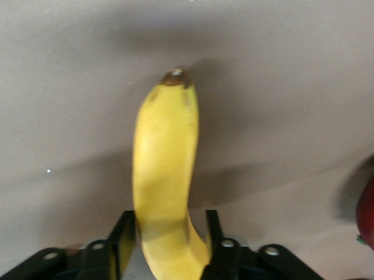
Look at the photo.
(1) Give the sideways, vertical and forward/back distances from the fingertips to the long yellow banana at pixel x=165, y=166. (in cm)
Solution: 0.0 cm to the left, 4.7 cm up and 3.5 cm back
